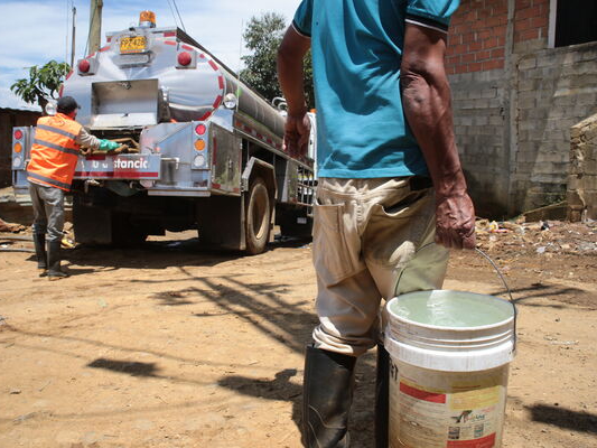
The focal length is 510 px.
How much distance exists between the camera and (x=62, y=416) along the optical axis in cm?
213

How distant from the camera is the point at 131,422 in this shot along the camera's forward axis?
6.84ft

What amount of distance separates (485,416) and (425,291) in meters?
0.39

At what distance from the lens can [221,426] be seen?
80.9 inches

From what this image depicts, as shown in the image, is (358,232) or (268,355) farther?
(268,355)

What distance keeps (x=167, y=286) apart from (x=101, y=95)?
2700 mm

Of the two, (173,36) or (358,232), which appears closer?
(358,232)

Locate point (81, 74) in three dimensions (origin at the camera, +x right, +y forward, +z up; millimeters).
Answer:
(-2540, 5921, 1748)

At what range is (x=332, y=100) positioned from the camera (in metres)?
1.70

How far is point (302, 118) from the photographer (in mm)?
2212

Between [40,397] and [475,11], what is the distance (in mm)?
10710

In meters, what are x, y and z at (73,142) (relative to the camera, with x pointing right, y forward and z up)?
(-2.23, 5.02, 0.80)

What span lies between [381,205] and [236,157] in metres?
4.39

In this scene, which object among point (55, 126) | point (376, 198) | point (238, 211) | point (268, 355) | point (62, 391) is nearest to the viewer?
point (376, 198)

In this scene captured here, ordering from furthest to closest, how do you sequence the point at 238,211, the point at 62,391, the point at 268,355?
the point at 238,211
the point at 268,355
the point at 62,391

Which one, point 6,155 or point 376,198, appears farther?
point 6,155

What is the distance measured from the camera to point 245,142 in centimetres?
624

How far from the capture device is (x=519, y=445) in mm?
1919

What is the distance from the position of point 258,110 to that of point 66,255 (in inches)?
119

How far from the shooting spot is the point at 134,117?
5.76m

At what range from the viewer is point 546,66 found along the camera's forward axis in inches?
382

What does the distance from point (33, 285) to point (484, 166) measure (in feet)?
29.2

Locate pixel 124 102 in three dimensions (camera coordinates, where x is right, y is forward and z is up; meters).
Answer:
(-2.02, 5.89, 1.41)
